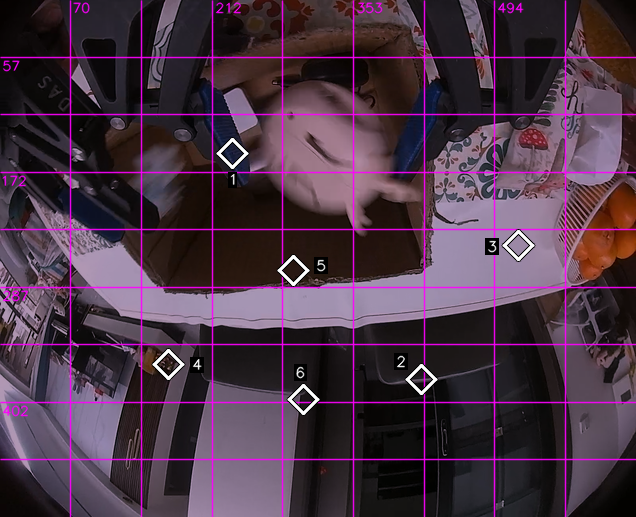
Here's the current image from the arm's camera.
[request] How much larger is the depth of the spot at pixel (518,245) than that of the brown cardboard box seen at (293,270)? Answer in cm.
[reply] 14.5 cm
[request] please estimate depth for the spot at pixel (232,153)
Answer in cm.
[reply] 9.2 cm
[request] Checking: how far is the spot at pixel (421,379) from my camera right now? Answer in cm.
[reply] 47.5 cm
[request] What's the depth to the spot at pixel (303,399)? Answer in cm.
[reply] 110.4 cm
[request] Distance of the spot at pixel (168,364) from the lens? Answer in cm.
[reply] 204.0 cm
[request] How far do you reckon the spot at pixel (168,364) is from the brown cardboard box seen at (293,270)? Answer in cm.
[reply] 277.6 cm
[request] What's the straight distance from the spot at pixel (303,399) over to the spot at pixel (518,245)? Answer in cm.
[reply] 120.0 cm
